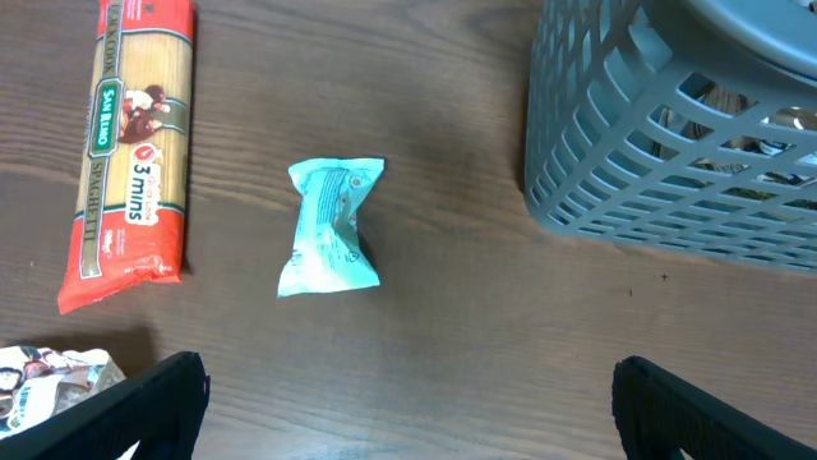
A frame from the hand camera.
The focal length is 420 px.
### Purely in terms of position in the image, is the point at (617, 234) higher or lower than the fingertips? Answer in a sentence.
In the image, the point at (617, 234) appears higher than the fingertips.

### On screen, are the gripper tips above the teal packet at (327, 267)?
No.

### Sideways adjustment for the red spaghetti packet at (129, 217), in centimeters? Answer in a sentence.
To be in line with the red spaghetti packet at (129, 217), the fingertips should slide 22.7 cm left.

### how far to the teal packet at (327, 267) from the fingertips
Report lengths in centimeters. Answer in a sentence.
Measured at the fingertips, my distance to the teal packet at (327, 267) is 23.8 cm.

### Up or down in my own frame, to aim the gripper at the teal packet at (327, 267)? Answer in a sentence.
In the gripper's frame, the vertical direction toward the teal packet at (327, 267) is down.

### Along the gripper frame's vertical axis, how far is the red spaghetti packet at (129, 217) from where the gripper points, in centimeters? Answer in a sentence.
In gripper coordinates, the vertical correction needed to align with the red spaghetti packet at (129, 217) is 6.5 cm down.

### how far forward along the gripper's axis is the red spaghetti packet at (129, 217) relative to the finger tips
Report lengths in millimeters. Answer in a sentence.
Projected onto the approach axis, the distance from the fingertips to the red spaghetti packet at (129, 217) comes to 230 mm.

